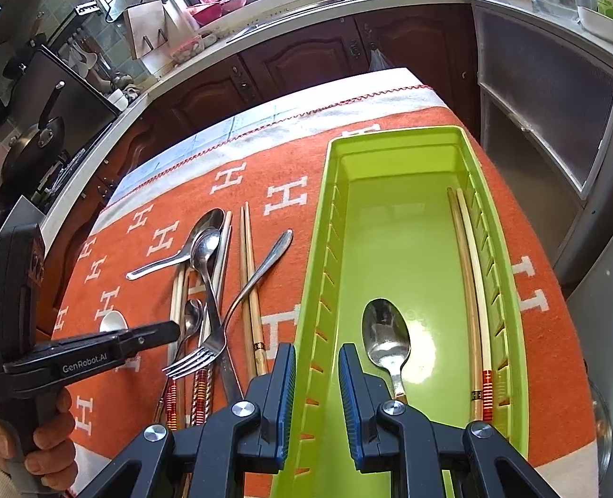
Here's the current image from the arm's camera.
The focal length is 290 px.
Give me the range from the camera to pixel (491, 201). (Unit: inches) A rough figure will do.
6
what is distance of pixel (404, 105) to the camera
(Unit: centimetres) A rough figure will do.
34
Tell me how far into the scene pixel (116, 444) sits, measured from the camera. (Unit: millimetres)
192
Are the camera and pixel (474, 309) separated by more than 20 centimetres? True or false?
False
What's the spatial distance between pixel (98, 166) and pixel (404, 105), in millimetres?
724
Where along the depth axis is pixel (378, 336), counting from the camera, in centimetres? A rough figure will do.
17
